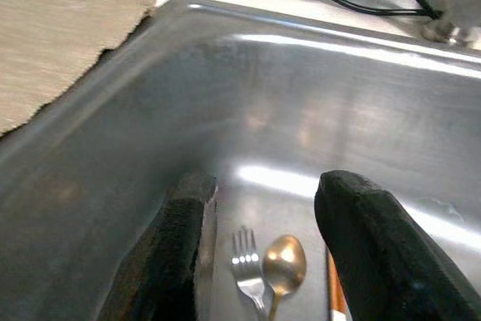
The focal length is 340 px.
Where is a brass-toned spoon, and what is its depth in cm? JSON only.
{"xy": [284, 263], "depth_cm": 32.9}
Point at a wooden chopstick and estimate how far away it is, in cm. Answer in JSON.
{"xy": [336, 310], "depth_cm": 30.2}
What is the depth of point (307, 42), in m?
0.286
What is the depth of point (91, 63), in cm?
22.3
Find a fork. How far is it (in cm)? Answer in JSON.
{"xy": [250, 272], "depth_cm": 32.2}
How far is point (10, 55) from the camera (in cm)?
22.6
